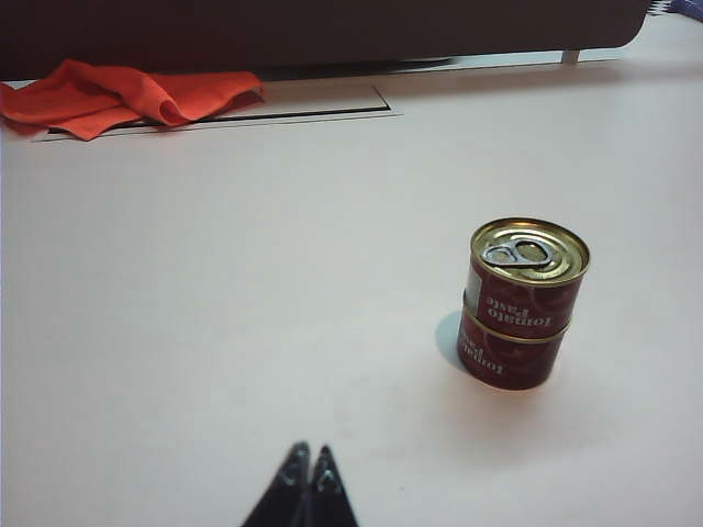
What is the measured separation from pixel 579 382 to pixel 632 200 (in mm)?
228

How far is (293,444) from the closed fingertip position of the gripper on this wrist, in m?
0.151

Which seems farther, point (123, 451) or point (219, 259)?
point (219, 259)

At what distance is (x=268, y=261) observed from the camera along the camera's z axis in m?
0.352

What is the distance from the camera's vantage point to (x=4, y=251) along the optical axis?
359 mm

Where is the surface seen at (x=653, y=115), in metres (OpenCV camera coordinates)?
(0.340, -0.174, 0.584)

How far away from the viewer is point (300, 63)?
0.663 m

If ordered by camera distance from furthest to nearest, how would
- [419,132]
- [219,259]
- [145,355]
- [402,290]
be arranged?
[419,132] → [219,259] → [402,290] → [145,355]

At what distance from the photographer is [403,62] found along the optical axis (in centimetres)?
74.8

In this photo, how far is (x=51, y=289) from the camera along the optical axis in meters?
0.327

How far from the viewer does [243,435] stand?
240 mm

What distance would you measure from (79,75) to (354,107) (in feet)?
1.062

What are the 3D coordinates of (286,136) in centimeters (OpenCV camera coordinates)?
(-7.9, -13.6, 52.7)

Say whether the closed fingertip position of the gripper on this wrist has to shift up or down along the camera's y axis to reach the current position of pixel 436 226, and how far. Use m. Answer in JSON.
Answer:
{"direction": "up", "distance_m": 0.068}

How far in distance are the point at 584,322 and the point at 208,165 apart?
352 mm

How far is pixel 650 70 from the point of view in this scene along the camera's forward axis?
72.8 cm

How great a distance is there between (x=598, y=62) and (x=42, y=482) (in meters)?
0.845

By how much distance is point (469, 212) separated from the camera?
16.02 inches

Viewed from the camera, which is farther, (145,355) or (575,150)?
(575,150)

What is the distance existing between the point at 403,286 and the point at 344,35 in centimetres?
44.8

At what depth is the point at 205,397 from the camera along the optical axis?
25.8 cm

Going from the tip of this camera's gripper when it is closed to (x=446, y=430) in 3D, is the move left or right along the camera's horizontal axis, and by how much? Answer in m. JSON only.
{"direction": "right", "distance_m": 0.051}

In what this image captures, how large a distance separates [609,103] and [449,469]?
55.5cm

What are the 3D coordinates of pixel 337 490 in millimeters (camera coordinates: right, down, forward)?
(-10, 99, 219)

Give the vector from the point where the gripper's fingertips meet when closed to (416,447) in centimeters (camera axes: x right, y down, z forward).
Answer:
(3.6, 4.8, 14.1)

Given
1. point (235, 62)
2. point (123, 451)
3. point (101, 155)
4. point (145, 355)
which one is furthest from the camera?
point (235, 62)

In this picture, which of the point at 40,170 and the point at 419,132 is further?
the point at 419,132
